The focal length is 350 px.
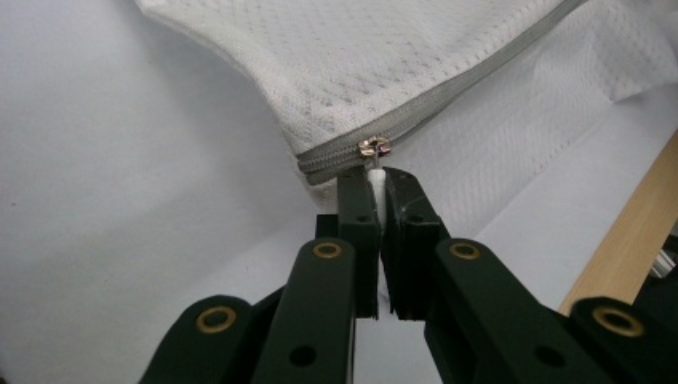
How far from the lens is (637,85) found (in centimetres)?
23.5

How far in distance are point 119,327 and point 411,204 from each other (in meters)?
0.109

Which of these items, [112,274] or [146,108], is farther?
[146,108]

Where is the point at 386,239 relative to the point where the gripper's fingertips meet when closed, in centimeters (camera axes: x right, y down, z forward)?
(0.3, 1.1, -1.7)

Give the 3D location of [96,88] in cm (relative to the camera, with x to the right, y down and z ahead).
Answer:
(-10.1, -4.3, 14.3)

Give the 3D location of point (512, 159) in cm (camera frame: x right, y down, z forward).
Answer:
(9.7, -1.9, 19.4)

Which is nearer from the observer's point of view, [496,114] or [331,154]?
[331,154]

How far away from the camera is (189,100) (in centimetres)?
15.4

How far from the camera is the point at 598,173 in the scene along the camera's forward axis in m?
0.218

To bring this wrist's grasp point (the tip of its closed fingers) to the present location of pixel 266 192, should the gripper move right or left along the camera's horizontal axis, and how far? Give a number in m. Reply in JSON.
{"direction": "left", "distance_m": 0.041}

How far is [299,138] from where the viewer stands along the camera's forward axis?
0.106 meters

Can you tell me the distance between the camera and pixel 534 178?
19.9 cm

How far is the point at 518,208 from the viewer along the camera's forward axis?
0.620 ft

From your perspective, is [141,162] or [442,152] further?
[442,152]

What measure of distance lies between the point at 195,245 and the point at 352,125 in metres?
0.078

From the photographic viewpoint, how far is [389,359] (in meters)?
0.144

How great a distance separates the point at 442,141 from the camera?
0.583ft

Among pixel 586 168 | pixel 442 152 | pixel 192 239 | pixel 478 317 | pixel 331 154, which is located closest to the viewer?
pixel 478 317

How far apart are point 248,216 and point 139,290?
0.155ft

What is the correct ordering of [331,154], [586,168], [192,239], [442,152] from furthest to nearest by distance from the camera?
[586,168] > [442,152] > [192,239] > [331,154]

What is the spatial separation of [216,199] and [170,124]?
39 mm

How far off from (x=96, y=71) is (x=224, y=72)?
0.170 feet

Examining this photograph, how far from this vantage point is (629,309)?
0.060 meters

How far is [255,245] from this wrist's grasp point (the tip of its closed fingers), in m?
0.058

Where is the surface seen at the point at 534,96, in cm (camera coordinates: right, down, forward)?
(11.9, -5.8, 21.0)

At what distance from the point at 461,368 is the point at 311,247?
0.037 meters

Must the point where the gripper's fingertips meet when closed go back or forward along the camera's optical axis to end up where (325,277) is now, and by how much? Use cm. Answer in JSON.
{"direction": "back", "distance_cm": 4.6}
